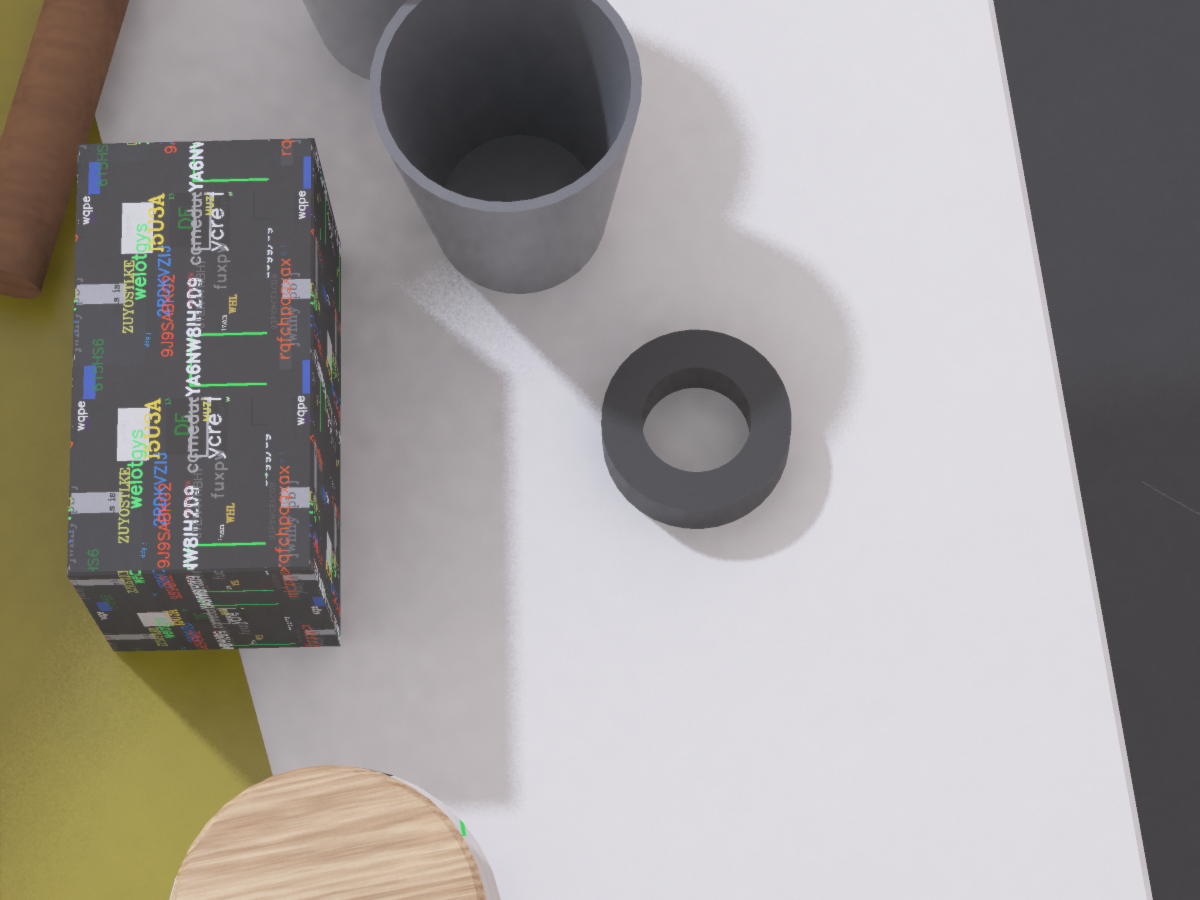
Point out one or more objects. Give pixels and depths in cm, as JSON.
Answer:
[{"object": "cup", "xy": [509, 129], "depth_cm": 106.5}, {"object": "box", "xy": [206, 396], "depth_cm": 95.9}]

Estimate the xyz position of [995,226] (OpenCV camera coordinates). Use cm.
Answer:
(11.9, -6.7, 106.1)

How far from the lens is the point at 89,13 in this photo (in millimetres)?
1060

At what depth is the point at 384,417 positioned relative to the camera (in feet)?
3.435

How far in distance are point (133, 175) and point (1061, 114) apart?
0.943m

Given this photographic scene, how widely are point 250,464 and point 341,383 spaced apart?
0.102 m

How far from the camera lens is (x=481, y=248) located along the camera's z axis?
1007 millimetres

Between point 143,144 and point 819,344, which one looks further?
point 819,344

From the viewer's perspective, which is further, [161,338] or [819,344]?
[819,344]

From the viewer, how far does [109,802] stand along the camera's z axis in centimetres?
101.3

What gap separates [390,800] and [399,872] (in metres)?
0.019

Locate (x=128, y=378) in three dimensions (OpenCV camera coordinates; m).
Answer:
(-0.129, -0.020, 0.961)

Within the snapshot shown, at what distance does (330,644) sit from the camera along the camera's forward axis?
1.023 m

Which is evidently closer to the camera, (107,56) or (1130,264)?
(107,56)

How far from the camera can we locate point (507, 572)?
1032mm

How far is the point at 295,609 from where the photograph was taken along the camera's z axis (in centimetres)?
98.4

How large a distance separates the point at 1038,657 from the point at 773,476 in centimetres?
9.3

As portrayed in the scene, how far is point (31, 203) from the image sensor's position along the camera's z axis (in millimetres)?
1043
